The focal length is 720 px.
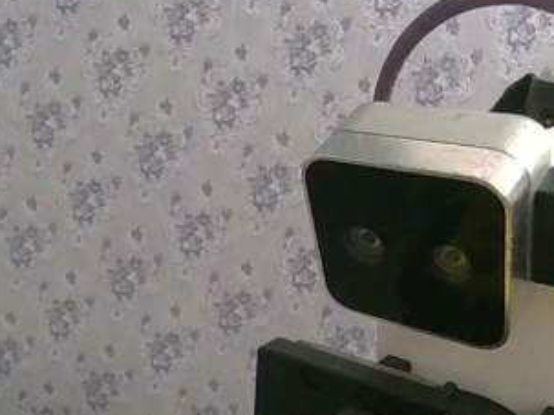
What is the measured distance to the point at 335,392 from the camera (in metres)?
0.171

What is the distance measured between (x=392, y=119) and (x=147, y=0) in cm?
58.5

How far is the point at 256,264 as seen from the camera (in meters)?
0.706

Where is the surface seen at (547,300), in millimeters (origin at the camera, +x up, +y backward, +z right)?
(-20, -152, 55)

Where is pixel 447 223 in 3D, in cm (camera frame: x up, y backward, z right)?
(-0.3, -13.5, 3.1)

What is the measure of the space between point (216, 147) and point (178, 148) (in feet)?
0.124

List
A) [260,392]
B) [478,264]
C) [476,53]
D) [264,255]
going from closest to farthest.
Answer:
[478,264], [260,392], [476,53], [264,255]

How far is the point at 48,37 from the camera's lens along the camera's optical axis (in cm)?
70.2

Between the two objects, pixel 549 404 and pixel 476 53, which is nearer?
pixel 549 404

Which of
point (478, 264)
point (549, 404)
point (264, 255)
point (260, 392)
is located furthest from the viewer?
point (264, 255)

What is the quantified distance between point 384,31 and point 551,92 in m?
0.466

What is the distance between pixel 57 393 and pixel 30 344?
6.2 centimetres

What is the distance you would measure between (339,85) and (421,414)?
1.773 feet

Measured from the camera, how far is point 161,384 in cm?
73.4

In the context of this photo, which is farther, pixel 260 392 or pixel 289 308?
pixel 289 308

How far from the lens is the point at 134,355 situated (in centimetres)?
73.5

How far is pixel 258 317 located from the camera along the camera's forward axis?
712 millimetres

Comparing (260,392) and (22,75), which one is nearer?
(260,392)

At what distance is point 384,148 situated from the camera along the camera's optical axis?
0.139m

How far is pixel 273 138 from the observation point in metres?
0.689

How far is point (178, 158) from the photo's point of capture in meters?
0.703

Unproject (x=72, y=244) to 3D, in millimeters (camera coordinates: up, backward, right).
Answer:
(-38, -728, -212)

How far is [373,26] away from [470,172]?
56.3 cm
